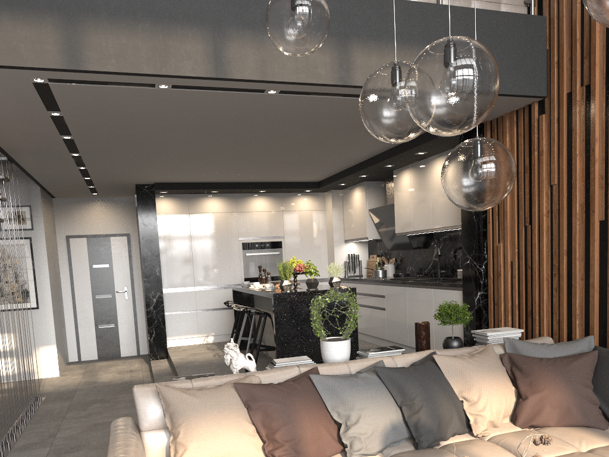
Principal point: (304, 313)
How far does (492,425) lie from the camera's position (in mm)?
3165

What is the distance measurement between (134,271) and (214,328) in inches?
71.6

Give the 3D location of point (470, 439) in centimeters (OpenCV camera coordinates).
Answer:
(98, 74, 307)

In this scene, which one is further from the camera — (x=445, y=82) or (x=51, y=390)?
(x=51, y=390)

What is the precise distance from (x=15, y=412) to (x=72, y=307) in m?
3.17

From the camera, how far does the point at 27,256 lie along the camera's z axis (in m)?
7.14

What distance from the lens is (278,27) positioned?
57.2 inches

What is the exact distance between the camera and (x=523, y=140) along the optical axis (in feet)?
14.5

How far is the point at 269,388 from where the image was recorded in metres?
2.86

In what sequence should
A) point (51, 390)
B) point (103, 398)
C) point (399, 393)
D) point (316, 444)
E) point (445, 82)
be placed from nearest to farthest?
point (445, 82)
point (316, 444)
point (399, 393)
point (103, 398)
point (51, 390)

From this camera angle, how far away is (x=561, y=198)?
403 cm

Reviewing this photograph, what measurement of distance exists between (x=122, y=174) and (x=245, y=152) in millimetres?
1875

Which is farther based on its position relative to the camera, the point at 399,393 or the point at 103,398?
the point at 103,398

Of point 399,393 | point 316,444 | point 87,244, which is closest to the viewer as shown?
point 316,444

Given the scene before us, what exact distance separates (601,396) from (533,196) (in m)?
1.88

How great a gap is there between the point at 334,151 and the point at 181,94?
2.51 metres

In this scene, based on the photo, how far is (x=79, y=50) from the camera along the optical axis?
3045 mm

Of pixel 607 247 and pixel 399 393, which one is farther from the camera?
pixel 607 247

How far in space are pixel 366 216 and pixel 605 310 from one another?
4.24 meters

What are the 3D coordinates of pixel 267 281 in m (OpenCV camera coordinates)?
(-0.50, -0.43, 7.07)

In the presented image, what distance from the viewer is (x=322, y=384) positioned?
2.99 metres

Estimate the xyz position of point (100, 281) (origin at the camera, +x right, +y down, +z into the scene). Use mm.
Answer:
(-3362, -529, 8568)

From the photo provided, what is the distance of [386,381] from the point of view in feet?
10.1
